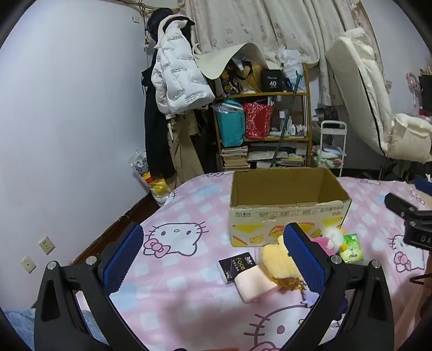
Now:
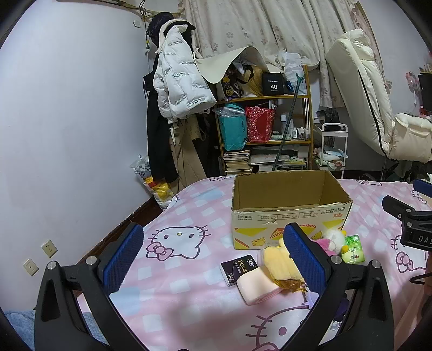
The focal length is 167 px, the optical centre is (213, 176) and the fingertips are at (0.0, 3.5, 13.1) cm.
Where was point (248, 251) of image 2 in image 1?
[246, 248]
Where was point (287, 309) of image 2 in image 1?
[285, 308]
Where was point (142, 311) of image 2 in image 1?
[140, 309]
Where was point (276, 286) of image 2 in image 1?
[274, 284]
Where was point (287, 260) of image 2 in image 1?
[286, 258]
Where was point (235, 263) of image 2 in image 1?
[233, 260]
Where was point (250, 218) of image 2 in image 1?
[249, 215]
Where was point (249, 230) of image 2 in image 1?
[247, 227]
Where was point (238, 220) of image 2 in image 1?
[236, 217]
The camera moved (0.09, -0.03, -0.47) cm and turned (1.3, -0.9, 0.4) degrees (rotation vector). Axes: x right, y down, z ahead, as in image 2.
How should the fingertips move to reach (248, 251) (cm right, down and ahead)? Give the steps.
Same point in image 1: (246, 248)
Lens distortion: small
Corrected for the turn = (246, 248) rotated by (-1.3, 0.9, -0.4) degrees = (250, 253)
Parallax in x = 250 - 248 = 2 px, too small to triangulate
Estimated depth ≈ 32.1 cm
Right of the camera ≈ 7.3 cm
Down from the camera ≈ 15.9 cm
Offset = (right, down, depth) - fingertips = (7.3, 15.9, 32.1) - (0.0, 3.5, 13.1) = (7.3, 12.4, 19.0) cm
Is that point where the fingertips would close? no
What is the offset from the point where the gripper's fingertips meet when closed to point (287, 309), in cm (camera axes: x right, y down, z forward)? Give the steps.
Same point in image 1: (285, 308)
Lens distortion: too large to triangulate
Estimated depth ≈ 18.3 cm
Right of the camera ≈ 11.9 cm
Down from the camera ≈ 21.4 cm
Offset = (right, down, depth) - fingertips = (11.9, 21.4, 18.3) - (0.0, 3.5, 13.1) = (11.9, 17.9, 5.2) cm
Is that point where the fingertips would close? no
